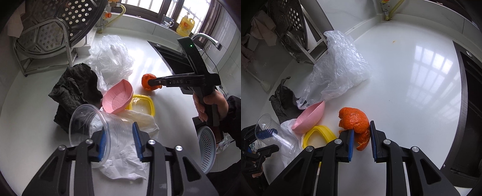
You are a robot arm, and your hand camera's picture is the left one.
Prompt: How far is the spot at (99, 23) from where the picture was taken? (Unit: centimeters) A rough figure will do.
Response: About 39 cm.

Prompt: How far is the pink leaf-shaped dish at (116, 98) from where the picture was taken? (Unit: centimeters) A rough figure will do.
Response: About 21 cm.

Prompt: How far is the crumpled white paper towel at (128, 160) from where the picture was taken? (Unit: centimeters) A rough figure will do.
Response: About 15 cm.

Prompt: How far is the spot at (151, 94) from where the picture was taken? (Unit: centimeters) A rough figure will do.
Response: About 25 cm.

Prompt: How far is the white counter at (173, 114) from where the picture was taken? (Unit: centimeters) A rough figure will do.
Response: About 23 cm.

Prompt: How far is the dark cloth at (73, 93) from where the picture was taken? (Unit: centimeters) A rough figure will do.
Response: About 13 cm.

